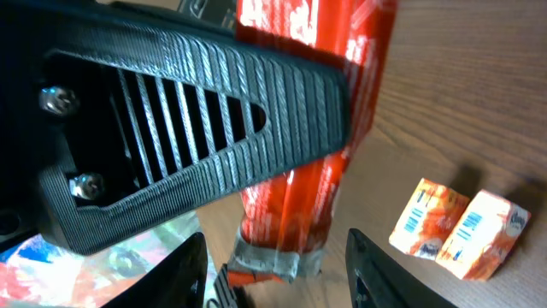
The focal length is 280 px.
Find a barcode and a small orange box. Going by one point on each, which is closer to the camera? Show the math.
Barcode: pixel (473, 218), depth ≈ 22.8 cm
Small orange box: pixel (436, 206), depth ≈ 25.9 cm
Depths: 22.8 < 25.9
Closer: barcode
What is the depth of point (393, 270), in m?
0.07
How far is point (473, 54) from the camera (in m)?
0.32
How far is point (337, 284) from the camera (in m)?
0.38
